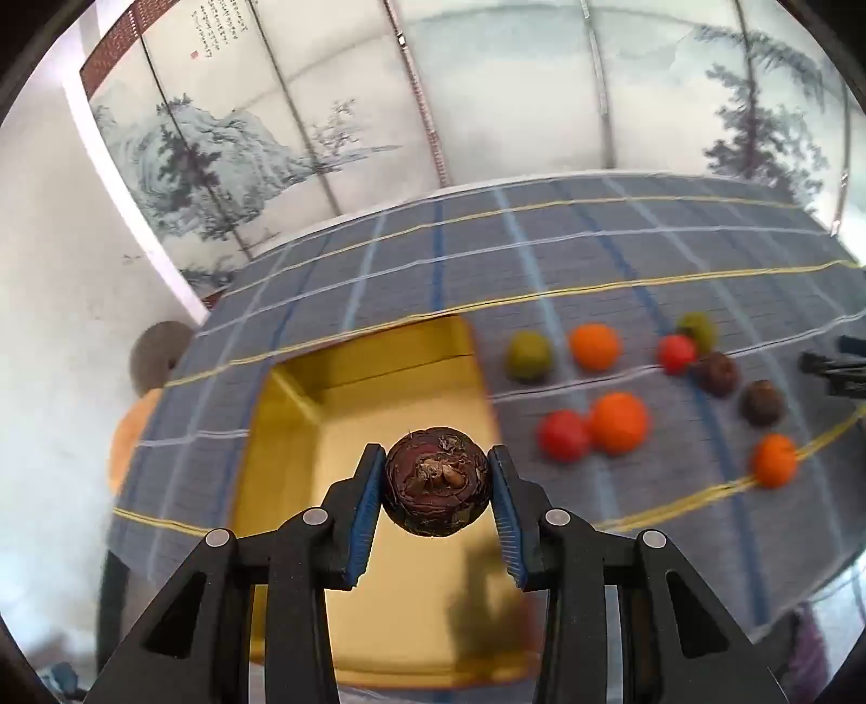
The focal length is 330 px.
the green fruit at pixel (530, 355) width, estimated ... 3 centimetres
measured depth of the gold tin tray ... 15 centimetres
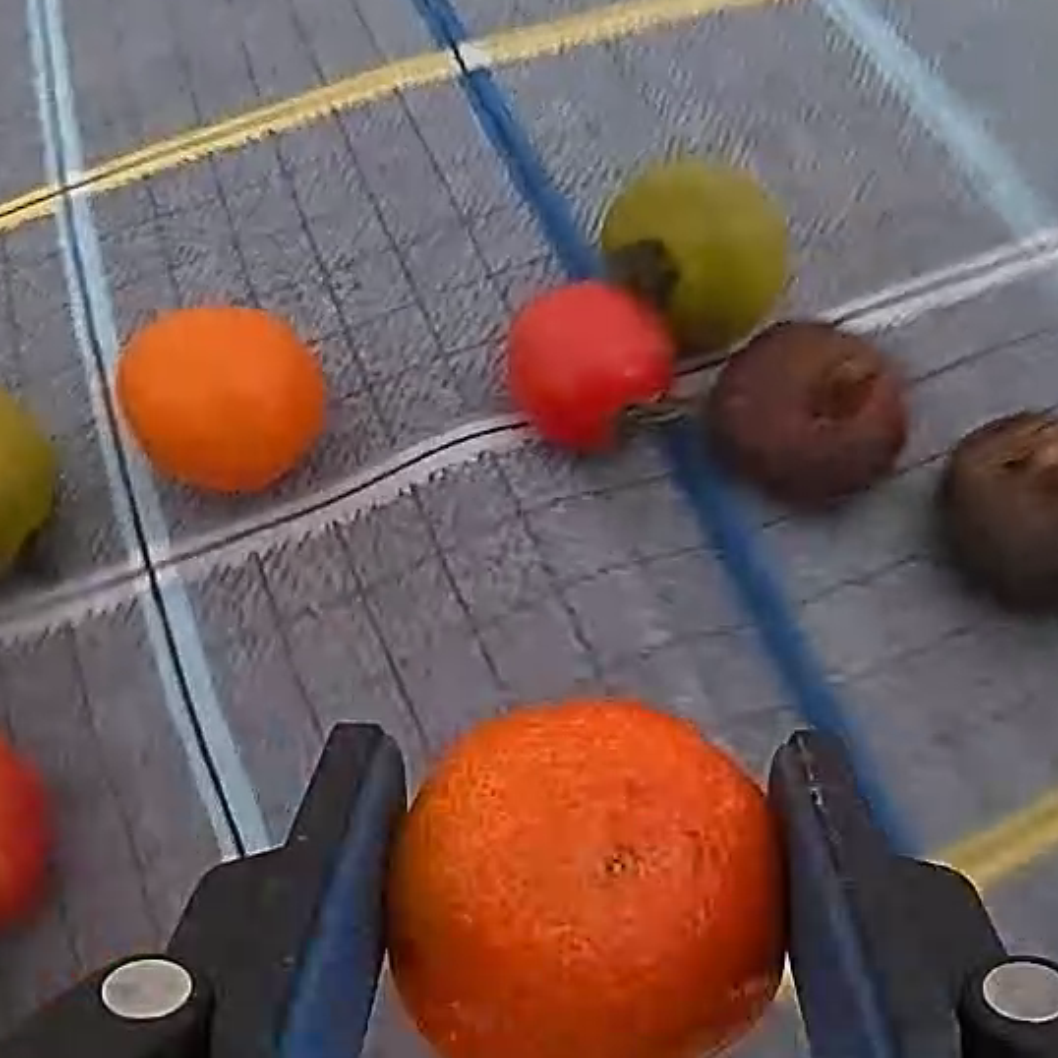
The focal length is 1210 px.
the red fruit at pixel (590, 351) width, estimated ... 3 centimetres
measured depth of the red fruit at pixel (590, 351) ... 21 centimetres
